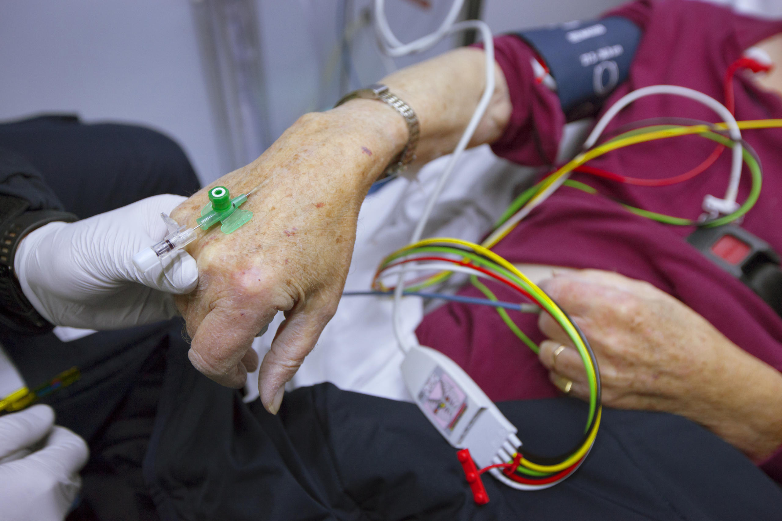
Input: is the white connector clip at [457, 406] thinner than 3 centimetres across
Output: No.
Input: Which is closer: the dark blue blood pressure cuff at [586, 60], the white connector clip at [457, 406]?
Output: The white connector clip.
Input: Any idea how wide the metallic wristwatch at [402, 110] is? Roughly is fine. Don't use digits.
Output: Seven centimetres.
